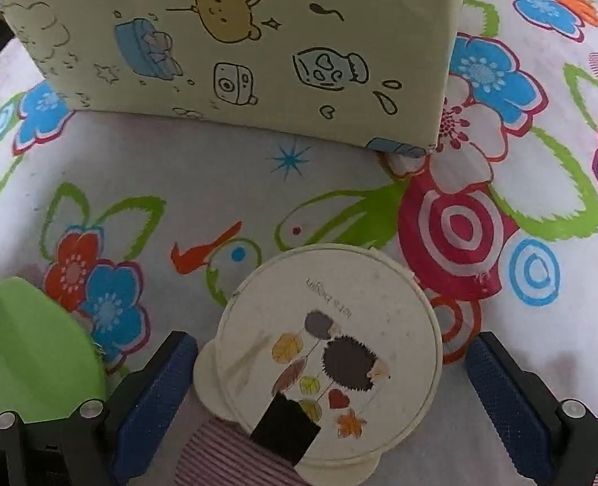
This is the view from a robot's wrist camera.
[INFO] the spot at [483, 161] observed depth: 132 mm
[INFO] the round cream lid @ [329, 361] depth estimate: 103 mm
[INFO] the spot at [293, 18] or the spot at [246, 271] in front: the spot at [293, 18]
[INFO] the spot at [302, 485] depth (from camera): 98 mm
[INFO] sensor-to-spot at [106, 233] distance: 137 mm
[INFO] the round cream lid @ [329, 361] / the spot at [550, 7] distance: 313 mm
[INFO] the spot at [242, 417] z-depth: 100 mm
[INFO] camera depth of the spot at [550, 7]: 179 mm
